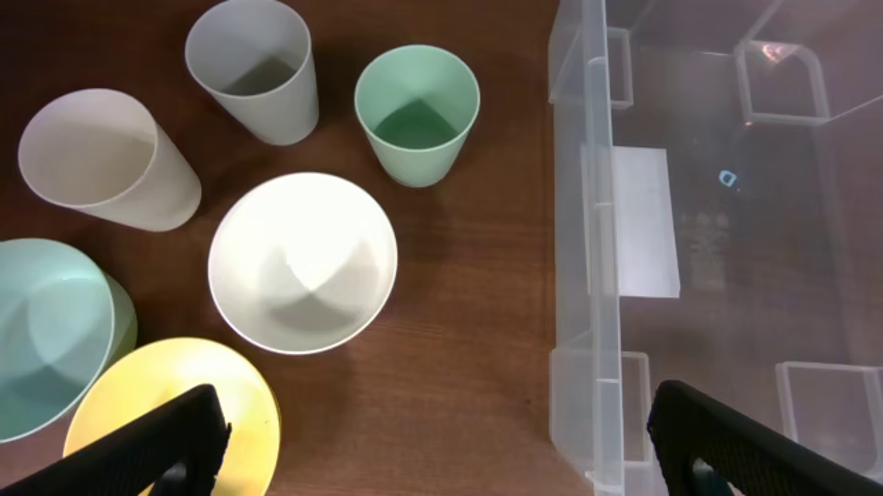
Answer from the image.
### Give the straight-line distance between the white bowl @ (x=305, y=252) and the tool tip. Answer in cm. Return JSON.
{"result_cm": 25.9}

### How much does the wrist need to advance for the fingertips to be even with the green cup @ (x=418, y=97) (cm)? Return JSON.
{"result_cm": 27.9}

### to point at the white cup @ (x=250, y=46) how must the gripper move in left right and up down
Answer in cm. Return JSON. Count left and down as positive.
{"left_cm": 13.9, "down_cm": -6.3}

